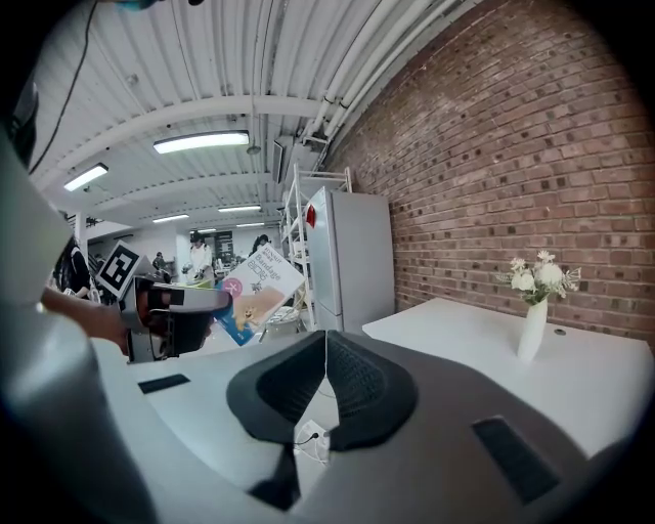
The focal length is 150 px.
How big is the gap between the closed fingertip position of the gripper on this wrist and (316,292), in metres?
1.252

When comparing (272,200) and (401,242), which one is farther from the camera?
(272,200)

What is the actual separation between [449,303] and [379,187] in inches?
43.98

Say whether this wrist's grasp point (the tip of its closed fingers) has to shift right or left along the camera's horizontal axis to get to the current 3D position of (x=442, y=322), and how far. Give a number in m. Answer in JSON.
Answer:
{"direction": "right", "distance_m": 0.576}

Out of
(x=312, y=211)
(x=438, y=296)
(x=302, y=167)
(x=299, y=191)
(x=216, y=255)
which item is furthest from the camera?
(x=216, y=255)

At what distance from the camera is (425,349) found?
0.467m

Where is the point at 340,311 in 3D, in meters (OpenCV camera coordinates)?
(0.113, 0.356, 1.014)

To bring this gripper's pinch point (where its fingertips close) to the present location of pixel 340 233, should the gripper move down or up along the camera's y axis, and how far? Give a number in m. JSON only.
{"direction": "up", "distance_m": 0.218}

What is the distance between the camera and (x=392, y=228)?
4.082 ft

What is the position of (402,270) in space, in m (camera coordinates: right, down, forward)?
(0.644, 0.095, 1.179)

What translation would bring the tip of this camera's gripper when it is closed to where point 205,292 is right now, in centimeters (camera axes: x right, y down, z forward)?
(-14.2, -1.1, 5.9)

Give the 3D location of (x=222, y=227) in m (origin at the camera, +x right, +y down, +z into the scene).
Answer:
(-3.220, -1.000, 4.398)

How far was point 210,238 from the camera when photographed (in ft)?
14.282

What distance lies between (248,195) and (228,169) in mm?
1489

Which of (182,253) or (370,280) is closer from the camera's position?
(370,280)

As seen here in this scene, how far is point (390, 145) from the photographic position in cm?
108.9

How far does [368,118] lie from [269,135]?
1.643 metres

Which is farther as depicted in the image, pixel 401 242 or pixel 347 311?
pixel 401 242

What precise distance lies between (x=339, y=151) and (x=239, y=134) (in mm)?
1330

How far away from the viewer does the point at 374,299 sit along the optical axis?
1.122 m

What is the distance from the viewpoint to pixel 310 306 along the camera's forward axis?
1515 millimetres

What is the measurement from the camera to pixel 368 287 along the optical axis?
1099mm

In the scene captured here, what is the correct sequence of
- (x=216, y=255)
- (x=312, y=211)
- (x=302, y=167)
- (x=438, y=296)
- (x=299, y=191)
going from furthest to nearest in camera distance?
(x=216, y=255), (x=302, y=167), (x=299, y=191), (x=312, y=211), (x=438, y=296)

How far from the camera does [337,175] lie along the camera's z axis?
166.0 centimetres

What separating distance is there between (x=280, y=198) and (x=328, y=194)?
163.88 inches

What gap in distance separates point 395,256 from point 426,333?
780 millimetres

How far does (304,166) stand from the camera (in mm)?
2540
